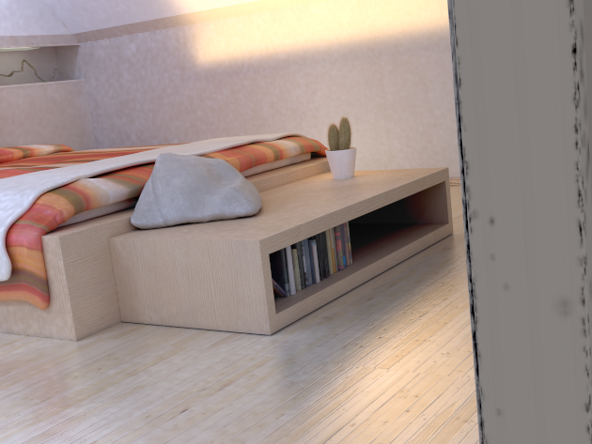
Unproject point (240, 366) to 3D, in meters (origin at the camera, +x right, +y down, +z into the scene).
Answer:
(-0.16, 0.41, 2.34)

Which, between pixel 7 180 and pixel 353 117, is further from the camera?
pixel 353 117

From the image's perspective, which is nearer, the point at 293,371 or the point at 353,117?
the point at 293,371

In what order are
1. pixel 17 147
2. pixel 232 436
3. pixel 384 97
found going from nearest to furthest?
pixel 232 436, pixel 17 147, pixel 384 97

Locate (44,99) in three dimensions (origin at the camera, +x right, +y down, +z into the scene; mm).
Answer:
(-1942, -950, 6457)

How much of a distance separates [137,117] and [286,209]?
12.4 ft

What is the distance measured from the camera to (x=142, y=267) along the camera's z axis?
2.83 metres

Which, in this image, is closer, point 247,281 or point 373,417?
point 373,417

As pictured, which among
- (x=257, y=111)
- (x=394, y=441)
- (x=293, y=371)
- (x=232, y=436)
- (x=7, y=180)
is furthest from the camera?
(x=257, y=111)

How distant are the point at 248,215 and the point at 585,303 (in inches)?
99.1

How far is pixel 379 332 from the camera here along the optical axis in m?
2.50

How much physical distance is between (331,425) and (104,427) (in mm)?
560

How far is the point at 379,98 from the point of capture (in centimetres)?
542

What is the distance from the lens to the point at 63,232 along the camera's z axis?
2.78 metres

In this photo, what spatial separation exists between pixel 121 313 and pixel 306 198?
859 mm

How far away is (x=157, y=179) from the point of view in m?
3.11

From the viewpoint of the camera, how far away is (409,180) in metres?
3.47

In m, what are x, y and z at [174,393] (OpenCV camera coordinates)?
(-0.32, 0.45, 2.18)

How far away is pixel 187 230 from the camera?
113 inches

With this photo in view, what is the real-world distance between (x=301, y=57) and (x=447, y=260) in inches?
108

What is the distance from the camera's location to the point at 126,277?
113 inches

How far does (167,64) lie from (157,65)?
0.34 feet

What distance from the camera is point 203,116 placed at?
6.23 meters
